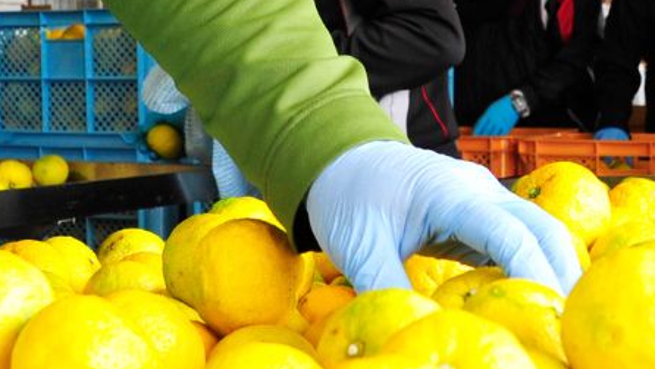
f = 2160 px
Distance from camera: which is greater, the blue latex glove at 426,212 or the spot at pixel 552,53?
the spot at pixel 552,53
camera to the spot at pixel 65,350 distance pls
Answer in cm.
108.3 cm
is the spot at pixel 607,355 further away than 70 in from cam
nope
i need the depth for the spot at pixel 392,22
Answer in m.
2.494 m
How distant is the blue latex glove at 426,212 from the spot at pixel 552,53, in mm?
3237 mm
